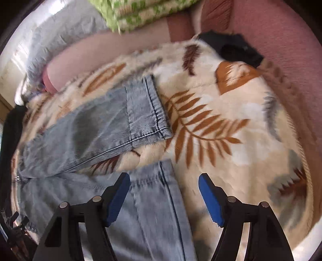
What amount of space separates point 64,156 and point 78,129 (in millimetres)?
63

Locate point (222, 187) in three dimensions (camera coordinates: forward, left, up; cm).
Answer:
(14.3, -7.8, -6.0)

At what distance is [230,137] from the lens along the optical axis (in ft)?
0.561

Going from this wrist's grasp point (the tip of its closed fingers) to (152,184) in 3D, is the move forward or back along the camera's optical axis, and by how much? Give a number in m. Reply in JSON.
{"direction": "forward", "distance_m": 0.027}

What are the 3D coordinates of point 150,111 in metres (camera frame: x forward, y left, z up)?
(0.203, 0.022, 0.051)

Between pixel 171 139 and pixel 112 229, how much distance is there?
0.166 meters

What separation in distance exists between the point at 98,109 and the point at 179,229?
276mm

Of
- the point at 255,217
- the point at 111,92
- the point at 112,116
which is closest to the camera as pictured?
the point at 255,217

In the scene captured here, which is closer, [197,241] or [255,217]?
[255,217]

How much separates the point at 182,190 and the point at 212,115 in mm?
130

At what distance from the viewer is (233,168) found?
0.150 m

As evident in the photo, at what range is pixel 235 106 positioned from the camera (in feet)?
0.627

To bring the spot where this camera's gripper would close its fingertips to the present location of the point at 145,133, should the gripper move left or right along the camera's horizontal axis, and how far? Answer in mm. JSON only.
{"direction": "left", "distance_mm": 28}

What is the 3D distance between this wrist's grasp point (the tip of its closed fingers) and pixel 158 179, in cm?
3.2

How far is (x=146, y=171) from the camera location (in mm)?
163

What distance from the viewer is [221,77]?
0.737ft

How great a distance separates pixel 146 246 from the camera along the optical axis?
0.384 ft

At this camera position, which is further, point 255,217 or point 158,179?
point 158,179

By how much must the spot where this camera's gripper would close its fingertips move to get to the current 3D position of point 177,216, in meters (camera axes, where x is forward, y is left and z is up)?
(0.002, -0.016, -0.055)

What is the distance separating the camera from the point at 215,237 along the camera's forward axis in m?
0.113

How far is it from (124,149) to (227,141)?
6.23 inches

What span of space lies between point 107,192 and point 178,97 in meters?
0.198

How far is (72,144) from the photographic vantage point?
0.653 ft

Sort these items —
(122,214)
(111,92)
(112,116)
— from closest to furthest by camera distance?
(122,214)
(112,116)
(111,92)

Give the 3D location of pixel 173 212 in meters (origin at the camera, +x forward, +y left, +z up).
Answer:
(0.134, -0.013, -0.086)

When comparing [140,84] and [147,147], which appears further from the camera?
[140,84]

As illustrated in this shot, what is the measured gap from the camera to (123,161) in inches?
7.27
